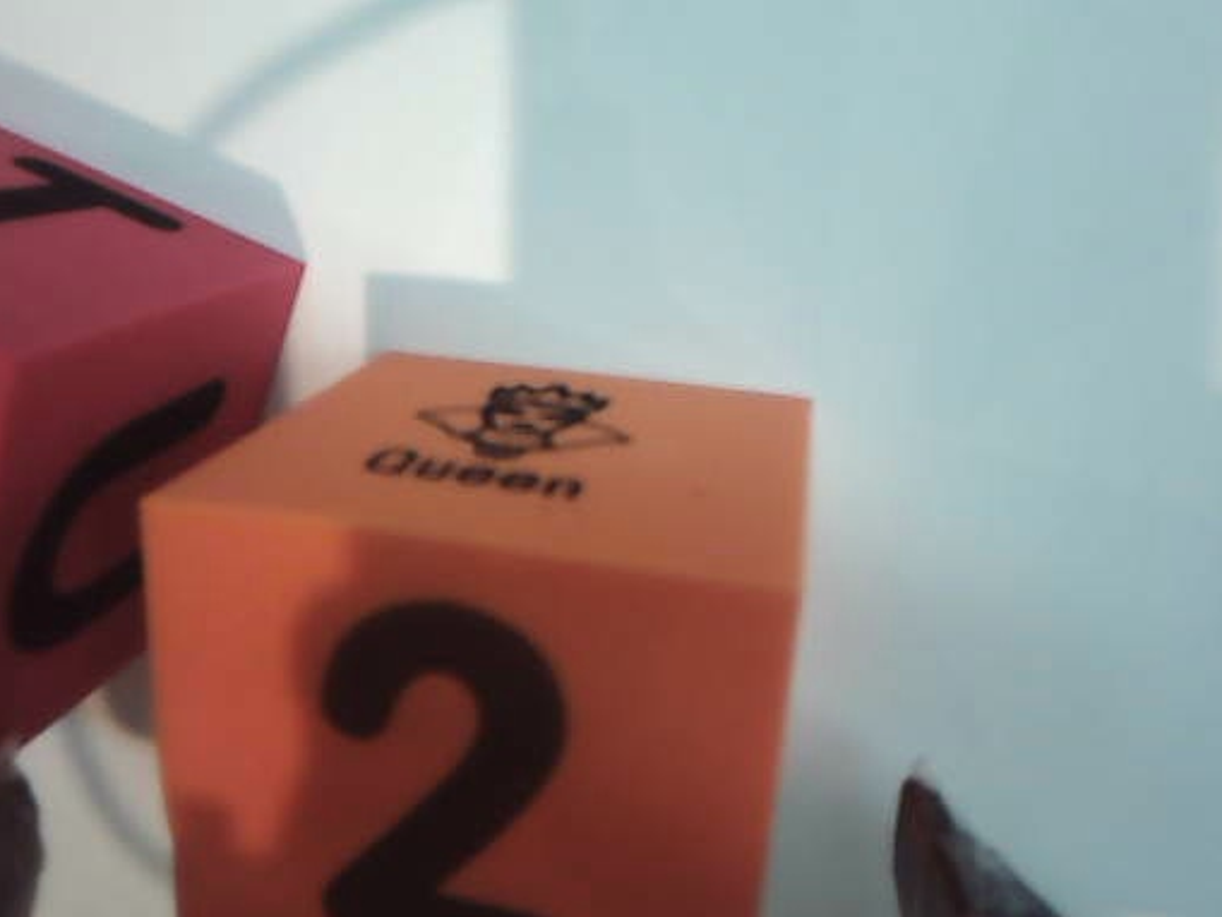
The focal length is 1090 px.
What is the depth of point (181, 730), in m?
0.093
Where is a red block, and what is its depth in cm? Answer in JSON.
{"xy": [27, 339], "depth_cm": 9.2}
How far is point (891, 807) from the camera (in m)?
0.137
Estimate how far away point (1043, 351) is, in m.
0.119
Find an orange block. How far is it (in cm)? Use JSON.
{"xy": [474, 608], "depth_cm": 8.4}
